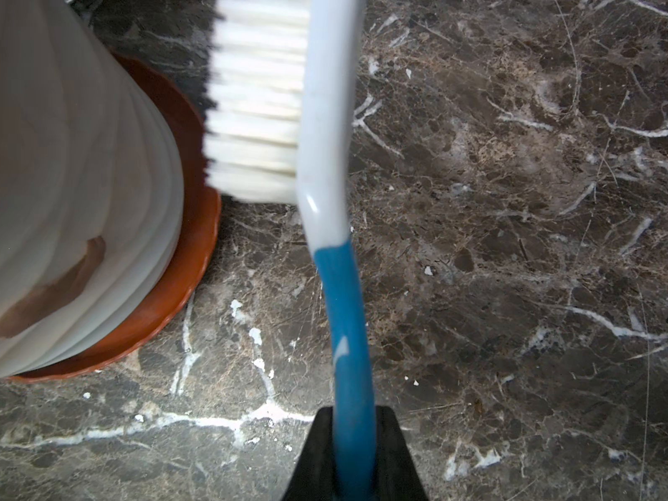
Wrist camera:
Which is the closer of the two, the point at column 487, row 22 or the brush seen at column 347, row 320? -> The closer one is the brush seen at column 347, row 320.
